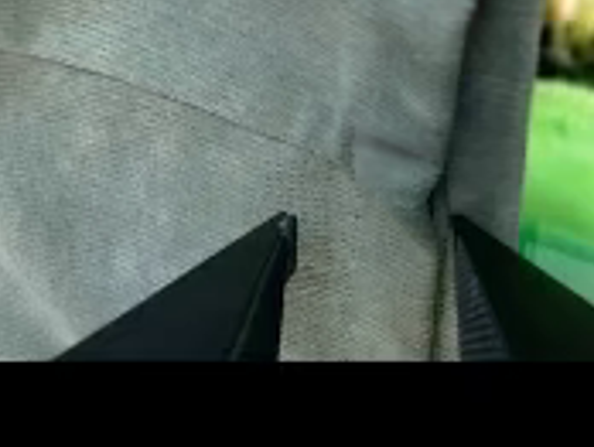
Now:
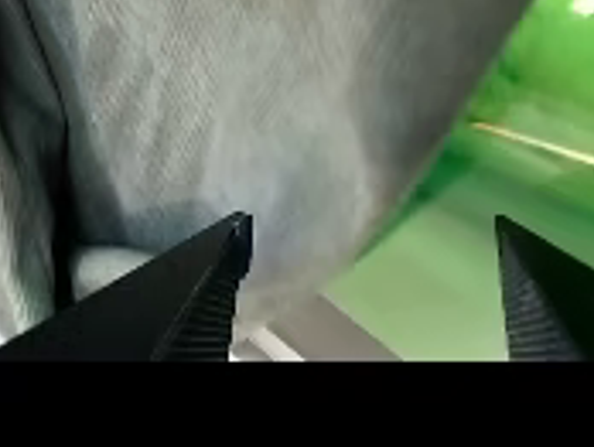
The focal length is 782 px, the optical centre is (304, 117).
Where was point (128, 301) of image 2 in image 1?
on the gripper
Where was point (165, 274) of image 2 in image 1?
on the gripper
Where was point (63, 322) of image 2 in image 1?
on the gripper
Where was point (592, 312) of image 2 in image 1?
on the gripper
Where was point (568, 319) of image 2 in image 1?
on the gripper
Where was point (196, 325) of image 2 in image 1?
on the gripper
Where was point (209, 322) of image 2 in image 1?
on the gripper
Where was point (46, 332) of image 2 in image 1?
on the gripper
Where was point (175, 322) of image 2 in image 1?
on the gripper
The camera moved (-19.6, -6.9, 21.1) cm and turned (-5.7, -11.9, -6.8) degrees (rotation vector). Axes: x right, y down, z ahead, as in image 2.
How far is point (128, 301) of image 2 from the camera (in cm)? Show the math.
Same point in image 1: it moves with the camera, so can't triangulate
Depth by eye ~ 12.0 cm
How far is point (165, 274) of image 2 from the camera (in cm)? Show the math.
Same point in image 1: it moves with the camera, so can't triangulate
Depth by eye ~ 13.1 cm
